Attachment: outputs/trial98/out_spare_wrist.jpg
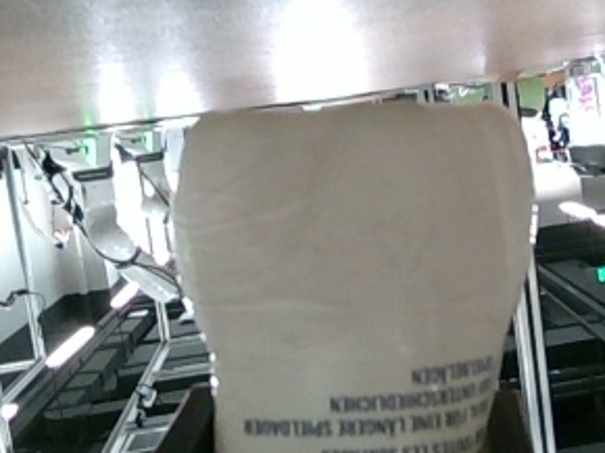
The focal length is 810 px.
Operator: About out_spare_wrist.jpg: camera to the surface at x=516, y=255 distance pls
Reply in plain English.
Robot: Its depth is about 0.128 meters.
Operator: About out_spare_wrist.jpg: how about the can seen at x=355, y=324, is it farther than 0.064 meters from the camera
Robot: Yes
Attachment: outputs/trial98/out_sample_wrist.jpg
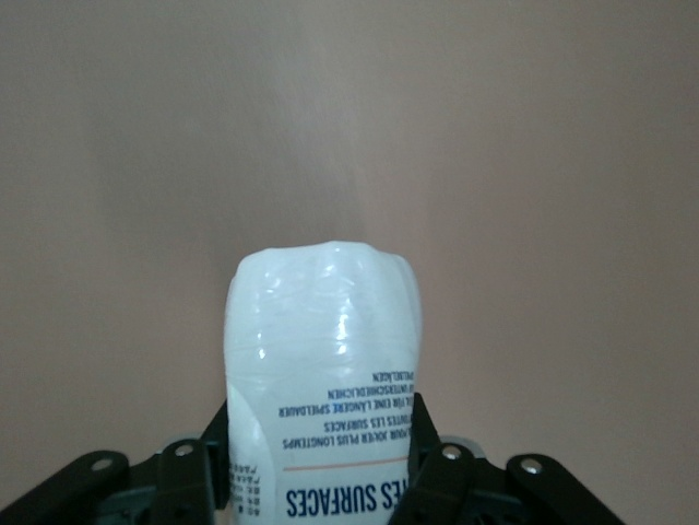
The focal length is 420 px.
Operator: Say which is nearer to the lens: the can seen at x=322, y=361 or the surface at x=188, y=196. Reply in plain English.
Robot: The can seen at x=322, y=361 is in front.
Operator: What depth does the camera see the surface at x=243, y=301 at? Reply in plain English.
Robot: I'd estimate 0.128 meters.
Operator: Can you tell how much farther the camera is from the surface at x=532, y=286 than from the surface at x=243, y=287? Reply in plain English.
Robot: 0.143 meters more distance.
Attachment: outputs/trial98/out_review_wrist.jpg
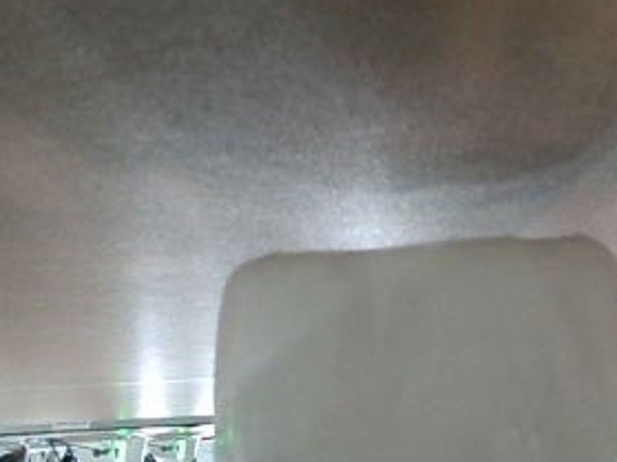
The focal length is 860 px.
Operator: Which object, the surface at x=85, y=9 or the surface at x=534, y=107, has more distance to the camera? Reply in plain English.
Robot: The surface at x=534, y=107 is deeper.
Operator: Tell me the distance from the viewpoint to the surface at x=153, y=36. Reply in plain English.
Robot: About 0.102 meters.
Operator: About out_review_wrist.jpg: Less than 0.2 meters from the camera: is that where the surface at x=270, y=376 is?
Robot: Yes
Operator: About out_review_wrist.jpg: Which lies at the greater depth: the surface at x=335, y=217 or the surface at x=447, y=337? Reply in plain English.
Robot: The surface at x=335, y=217 is farther.
